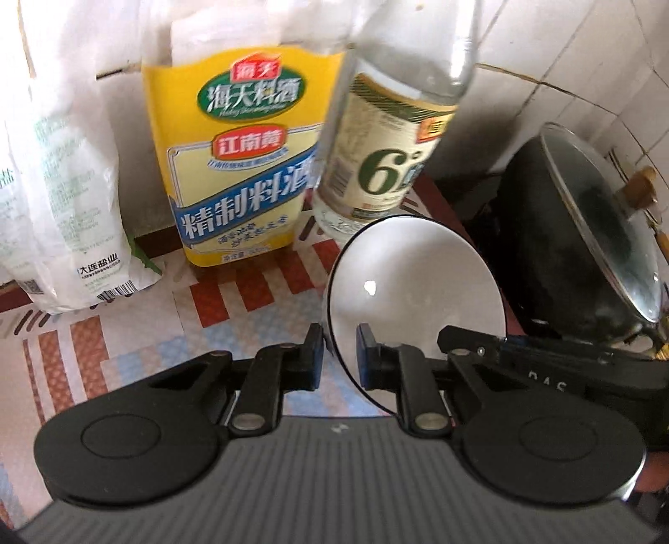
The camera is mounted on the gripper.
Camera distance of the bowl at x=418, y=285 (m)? Around 0.195 meters.
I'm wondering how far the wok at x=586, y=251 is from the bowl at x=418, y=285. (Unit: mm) Estimated: 148 millimeters.
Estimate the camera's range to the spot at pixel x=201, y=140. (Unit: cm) The spot at pixel x=201, y=140 sits about 10.0 centimeters away.
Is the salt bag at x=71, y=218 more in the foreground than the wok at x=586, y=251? yep
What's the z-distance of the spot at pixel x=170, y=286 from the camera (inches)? Maybe 7.7 inches.
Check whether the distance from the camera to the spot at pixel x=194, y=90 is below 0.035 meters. nope
